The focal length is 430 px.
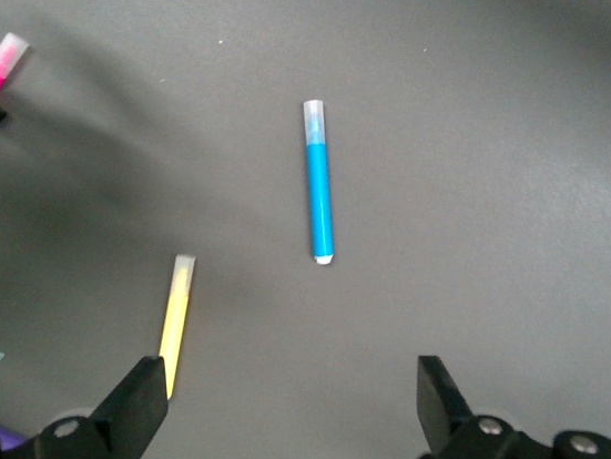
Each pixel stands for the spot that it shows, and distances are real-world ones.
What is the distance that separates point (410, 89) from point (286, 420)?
305mm

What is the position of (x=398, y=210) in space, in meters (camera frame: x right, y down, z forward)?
(0.078, -0.016, 0.358)

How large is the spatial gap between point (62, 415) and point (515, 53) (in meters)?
0.504

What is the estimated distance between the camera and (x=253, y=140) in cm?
35.8

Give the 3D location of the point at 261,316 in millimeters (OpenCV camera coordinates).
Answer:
(-38, 75, 375)

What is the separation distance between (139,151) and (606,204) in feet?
1.288

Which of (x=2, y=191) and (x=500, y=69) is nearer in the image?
(x=500, y=69)

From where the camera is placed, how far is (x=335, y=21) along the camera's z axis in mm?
343

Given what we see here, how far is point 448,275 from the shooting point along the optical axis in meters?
0.362

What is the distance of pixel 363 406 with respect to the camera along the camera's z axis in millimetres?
380

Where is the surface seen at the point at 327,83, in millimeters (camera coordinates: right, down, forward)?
(18, -120, 349)

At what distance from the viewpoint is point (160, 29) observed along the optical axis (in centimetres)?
35.0

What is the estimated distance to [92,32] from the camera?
354 millimetres

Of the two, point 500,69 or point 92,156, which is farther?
point 92,156

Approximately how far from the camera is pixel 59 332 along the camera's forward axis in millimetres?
386

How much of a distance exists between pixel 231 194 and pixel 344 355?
17.0 centimetres

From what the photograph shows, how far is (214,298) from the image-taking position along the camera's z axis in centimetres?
37.5

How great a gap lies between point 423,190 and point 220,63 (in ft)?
0.650

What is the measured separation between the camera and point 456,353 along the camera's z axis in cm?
37.0

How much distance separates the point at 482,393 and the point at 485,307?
0.077 m
